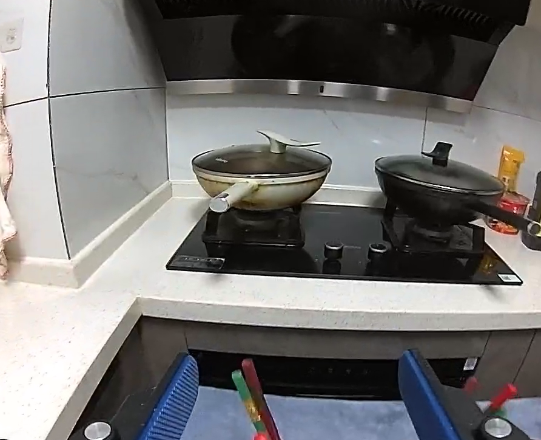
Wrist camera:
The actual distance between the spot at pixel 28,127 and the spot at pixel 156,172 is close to 54 centimetres.
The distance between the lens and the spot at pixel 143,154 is 97 centimetres.
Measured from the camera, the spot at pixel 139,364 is 64 centimetres away.
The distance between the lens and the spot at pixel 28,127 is 55 centimetres.
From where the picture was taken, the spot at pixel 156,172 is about 108 centimetres away.
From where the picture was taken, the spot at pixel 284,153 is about 83 centimetres away.
